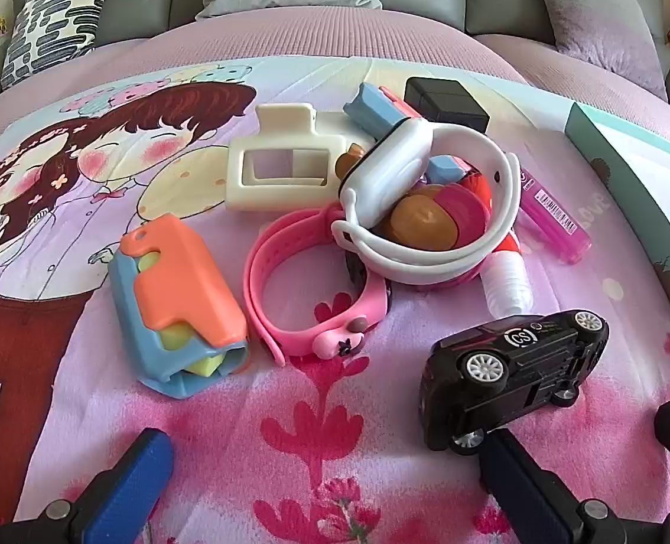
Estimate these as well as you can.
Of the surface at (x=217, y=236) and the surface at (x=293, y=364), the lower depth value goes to the surface at (x=293, y=364).
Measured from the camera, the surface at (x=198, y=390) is 0.107 m away.
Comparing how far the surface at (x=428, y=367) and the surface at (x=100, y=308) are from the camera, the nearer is the surface at (x=428, y=367).
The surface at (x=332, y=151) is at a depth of 0.148 m.
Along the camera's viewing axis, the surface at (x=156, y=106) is 0.253 m out.
